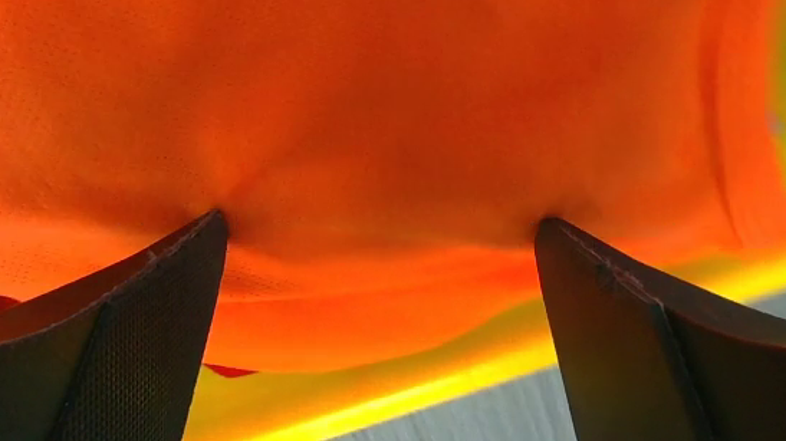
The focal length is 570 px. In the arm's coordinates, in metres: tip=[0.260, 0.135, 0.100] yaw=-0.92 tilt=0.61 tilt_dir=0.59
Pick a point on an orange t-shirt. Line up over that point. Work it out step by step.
Orange t-shirt: pixel (391, 38)
Going straight down, the gripper lands at: (385, 226)
Gap right in the picture: about 0.001 m
Gap up in the picture: about 0.049 m
Picture right, in the arm's axes = (cos(yaw), sin(yaw)) = (cos(-0.92), sin(-0.92)) = (0.606, -0.796)
Picture up, in the arm's axes = (-sin(yaw), cos(yaw)) = (0.796, 0.606)
Move = gap right * picture right + gap up * picture up = 0.001 * (0.606, -0.796) + 0.049 * (0.796, 0.606) = (0.040, 0.029) m
Target = tip + move = (0.260, 0.135) + (0.040, 0.029) = (0.300, 0.164) m
Length of the move = sqrt(0.040^2 + 0.029^2) = 0.049 m
Lined up already (within 0.02 m)? 0.049 >= 0.02, so no
